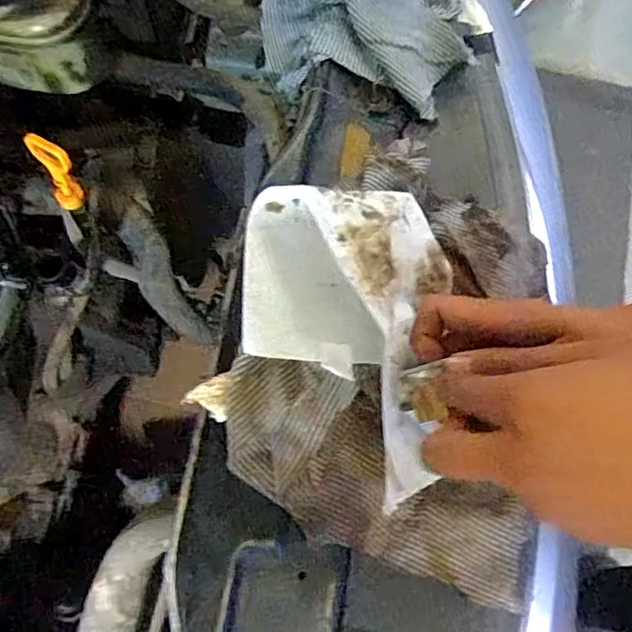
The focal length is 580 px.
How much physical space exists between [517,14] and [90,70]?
4.219ft

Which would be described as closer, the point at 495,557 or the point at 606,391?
the point at 606,391

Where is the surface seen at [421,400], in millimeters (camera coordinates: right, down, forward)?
(64, 51, 354)

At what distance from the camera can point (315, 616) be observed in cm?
35.4

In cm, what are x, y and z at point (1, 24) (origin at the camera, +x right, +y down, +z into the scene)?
(-25.5, -23.7, 47.3)

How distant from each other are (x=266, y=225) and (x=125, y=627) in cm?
28.8

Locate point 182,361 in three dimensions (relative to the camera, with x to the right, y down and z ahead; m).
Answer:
(-0.279, 0.094, 1.215)

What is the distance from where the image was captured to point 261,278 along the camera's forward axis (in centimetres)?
36.5

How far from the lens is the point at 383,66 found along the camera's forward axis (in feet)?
1.571

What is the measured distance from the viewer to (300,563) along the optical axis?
1.169ft

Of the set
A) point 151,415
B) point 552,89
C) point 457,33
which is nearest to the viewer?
point 457,33

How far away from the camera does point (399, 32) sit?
48.0 centimetres

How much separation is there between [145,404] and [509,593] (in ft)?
2.970

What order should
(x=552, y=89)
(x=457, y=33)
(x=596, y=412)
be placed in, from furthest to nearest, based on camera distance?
(x=552, y=89) > (x=457, y=33) > (x=596, y=412)

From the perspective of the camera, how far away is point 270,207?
37.6cm

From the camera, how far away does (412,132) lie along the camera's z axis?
0.476m

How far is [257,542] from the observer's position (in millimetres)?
353

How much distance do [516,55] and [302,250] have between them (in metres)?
1.294

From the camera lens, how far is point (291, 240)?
385 millimetres

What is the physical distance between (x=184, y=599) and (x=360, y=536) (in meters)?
0.112

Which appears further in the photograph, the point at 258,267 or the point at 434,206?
the point at 434,206

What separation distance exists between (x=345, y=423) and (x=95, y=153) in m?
0.517

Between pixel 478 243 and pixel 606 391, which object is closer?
pixel 606 391
